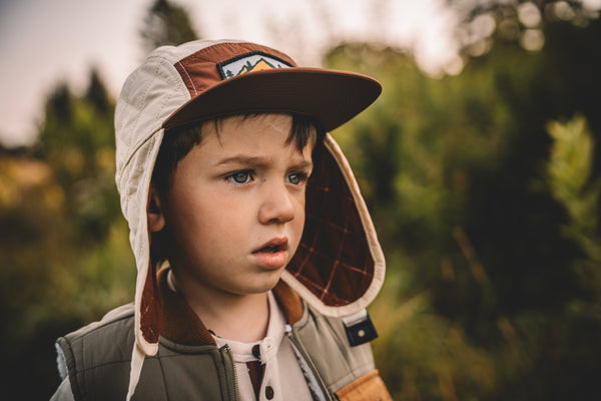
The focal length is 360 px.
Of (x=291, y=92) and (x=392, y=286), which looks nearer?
(x=291, y=92)

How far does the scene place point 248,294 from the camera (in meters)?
1.11

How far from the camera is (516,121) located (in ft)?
12.1

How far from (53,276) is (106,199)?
1336 mm

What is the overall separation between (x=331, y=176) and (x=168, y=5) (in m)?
11.1

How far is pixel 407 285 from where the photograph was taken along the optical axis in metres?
3.32

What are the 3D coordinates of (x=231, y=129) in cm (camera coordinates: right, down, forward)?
(-18, -18, 94)

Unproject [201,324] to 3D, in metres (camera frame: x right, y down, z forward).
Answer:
(-0.28, 0.35, 1.01)

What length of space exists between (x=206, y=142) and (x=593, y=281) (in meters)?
2.56

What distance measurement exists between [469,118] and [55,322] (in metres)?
4.91

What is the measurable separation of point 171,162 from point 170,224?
175mm

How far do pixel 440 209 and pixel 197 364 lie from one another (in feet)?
10.2

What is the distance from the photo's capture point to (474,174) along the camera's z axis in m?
3.75

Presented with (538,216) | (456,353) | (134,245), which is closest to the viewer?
(134,245)

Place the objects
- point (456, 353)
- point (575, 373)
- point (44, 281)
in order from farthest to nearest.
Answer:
point (44, 281)
point (456, 353)
point (575, 373)

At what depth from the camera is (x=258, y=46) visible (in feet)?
3.49

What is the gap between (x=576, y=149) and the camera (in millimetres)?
2180

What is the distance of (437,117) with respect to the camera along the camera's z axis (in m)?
4.47

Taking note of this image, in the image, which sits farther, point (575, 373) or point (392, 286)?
point (392, 286)

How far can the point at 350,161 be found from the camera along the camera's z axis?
352 centimetres

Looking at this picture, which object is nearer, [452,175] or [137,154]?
[137,154]

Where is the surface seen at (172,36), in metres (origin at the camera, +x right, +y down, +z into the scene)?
(-3.72, -4.78, 10.43)

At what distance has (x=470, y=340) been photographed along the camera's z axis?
3.14 m
